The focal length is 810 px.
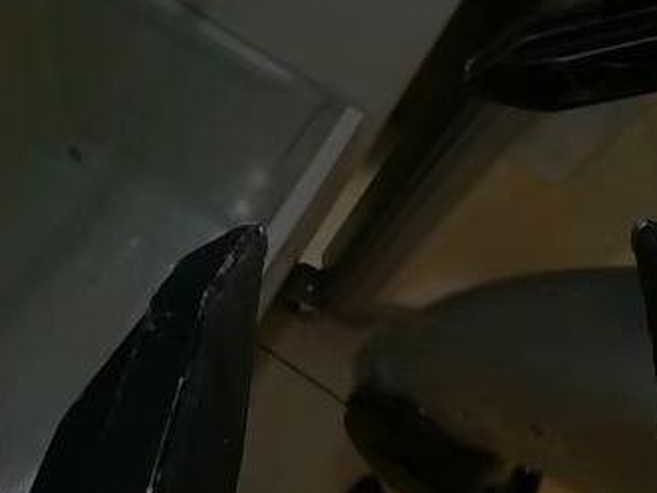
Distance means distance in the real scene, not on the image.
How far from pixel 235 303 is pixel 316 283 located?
61.1 cm

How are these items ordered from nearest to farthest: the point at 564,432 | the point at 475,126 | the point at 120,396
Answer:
the point at 120,396 < the point at 564,432 < the point at 475,126

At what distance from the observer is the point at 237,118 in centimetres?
54.1

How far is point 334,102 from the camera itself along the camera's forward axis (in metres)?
0.502

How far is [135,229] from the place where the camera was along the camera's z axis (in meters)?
0.619

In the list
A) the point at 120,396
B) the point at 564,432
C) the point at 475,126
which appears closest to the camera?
the point at 120,396

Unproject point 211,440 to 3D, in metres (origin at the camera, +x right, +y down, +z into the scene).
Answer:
(-0.012, 0.020, 0.087)

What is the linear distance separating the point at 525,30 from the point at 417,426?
25.9cm

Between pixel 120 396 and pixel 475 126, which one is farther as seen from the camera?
pixel 475 126

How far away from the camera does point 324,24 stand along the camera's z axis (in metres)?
0.447

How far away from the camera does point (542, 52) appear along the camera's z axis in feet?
0.786

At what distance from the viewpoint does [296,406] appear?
84.0 cm

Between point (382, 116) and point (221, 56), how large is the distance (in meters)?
0.108

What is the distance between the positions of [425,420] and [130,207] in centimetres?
29.4

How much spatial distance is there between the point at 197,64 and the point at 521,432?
0.308 m

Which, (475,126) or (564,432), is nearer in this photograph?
(564,432)

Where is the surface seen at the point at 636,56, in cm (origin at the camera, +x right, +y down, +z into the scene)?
(8.9, -5.5, 22.5)

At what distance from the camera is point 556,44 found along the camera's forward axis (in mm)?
238

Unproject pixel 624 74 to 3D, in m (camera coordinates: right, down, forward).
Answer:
(0.088, -0.051, 0.230)

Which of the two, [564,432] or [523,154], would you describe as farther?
[523,154]

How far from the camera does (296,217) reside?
1.691ft

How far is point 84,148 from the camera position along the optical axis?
60.8 cm

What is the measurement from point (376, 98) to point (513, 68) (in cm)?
24.2
